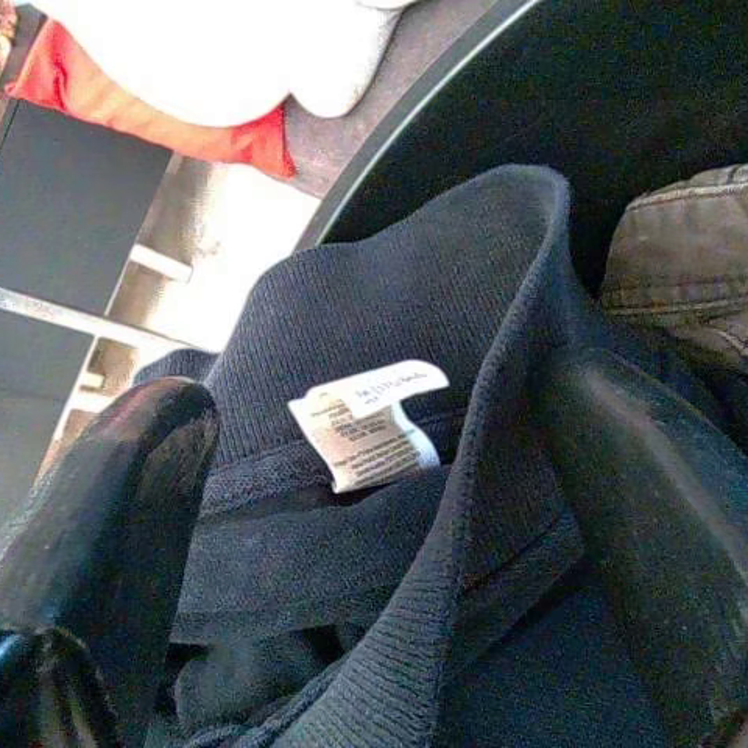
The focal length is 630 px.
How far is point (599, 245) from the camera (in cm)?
24.0
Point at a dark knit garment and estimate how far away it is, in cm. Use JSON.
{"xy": [384, 314], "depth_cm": 15.7}
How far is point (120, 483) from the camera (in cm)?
7.0
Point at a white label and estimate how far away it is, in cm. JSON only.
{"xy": [366, 424], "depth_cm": 13.9}
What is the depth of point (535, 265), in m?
0.11
